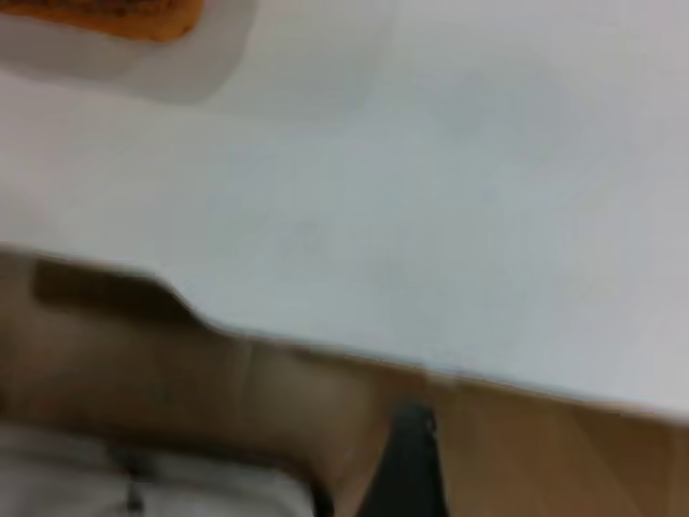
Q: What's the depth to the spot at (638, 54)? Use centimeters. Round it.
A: I'd say 47 centimeters.
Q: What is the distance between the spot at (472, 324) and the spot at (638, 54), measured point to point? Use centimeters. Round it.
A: 23 centimeters or so.
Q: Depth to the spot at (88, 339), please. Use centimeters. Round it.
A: It's 49 centimeters away.
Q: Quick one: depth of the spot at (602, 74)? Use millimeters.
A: Depth: 472 millimeters.
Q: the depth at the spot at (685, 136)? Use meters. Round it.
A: Looks like 0.47 meters.
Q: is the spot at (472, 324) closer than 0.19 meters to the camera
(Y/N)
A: N
